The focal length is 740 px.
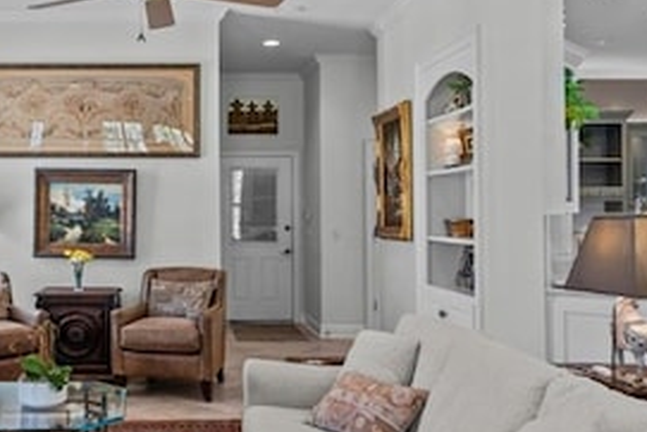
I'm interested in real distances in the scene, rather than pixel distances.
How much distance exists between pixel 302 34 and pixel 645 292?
482 cm

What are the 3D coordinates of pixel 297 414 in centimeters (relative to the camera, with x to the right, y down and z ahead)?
(-13, 82, 311)

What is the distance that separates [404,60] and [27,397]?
400cm

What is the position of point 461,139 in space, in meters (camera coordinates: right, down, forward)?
(0.82, -0.48, 4.96)

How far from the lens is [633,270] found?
251 cm

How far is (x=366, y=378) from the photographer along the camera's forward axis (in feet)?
9.89

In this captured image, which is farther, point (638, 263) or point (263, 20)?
point (263, 20)

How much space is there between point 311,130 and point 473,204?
3.71 m

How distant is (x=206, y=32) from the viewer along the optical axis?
5863 millimetres

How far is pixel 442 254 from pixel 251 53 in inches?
121

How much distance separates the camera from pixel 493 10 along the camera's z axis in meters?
4.45

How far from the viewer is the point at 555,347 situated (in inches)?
168

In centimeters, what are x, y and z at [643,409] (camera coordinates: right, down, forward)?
(75, 47, 203)

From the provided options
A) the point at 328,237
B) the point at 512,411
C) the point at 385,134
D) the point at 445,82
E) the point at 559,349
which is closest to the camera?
the point at 512,411

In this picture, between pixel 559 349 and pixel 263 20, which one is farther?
pixel 263 20

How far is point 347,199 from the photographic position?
7779 millimetres

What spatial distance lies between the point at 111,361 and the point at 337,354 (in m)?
2.26

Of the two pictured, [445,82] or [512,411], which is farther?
[445,82]

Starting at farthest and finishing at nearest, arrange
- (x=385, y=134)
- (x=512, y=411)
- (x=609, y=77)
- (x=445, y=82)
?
(x=609, y=77) → (x=385, y=134) → (x=445, y=82) → (x=512, y=411)

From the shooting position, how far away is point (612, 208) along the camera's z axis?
9.05 metres

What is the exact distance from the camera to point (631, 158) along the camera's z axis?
8942mm

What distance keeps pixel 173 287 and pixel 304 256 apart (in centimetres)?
314

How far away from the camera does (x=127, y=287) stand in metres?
5.83
